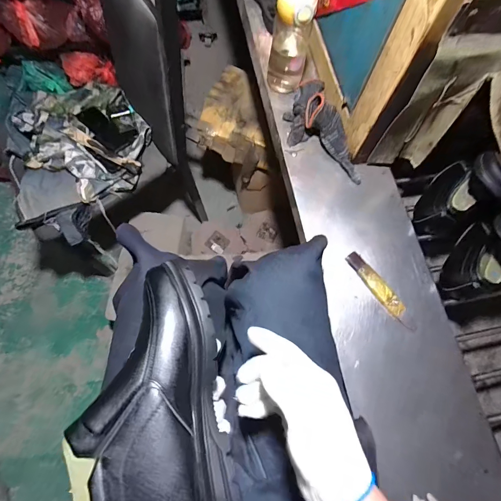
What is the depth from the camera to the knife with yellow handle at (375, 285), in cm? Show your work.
Opposite edges: (349, 254), (413, 329)
Physical size parallel to the image plane ≈ 17.4 cm
Size in the image = √((413 − 349)² + (329 − 254)²) = 99 px
Focal length ≈ 310 px
Distance = focal length × physical size / size in the image = 310 × 17.4 / 99 = 54.5 cm
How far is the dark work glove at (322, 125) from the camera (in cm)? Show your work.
Opposite edges: (322, 81), (355, 183)
Physical size parallel to the image plane ≈ 21.6 cm
Size in the image = √((355 − 322)² + (183 − 81)²) = 107 px
Distance = focal length × physical size / size in the image = 310 × 21.6 / 107 = 62.6 cm
